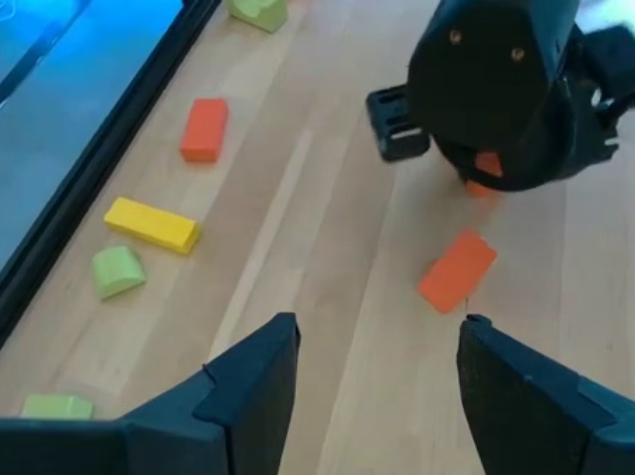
**Is less or more of the green block at (117,268) found on the photo's left half than on its right half?**
more

**Should a rope on the yellow block at (149,223) be pulled rightwards to centre it in the frame?**
yes

**Shifting the gripper to the camera's left: is that moving closer to the green block at (117,268)?**
yes

